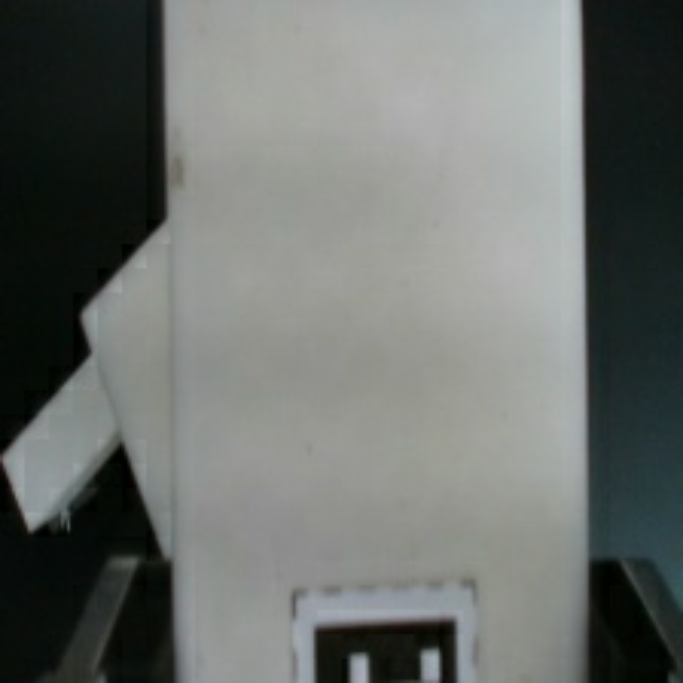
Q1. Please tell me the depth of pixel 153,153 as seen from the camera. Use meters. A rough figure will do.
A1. Approximately 0.23 m.

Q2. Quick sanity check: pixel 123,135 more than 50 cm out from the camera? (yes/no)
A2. No

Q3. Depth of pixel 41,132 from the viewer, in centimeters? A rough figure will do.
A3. 22 cm, roughly.

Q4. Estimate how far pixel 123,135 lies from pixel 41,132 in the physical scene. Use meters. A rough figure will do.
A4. The distance is about 0.04 m.

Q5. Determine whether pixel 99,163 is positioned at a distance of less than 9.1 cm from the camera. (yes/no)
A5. No

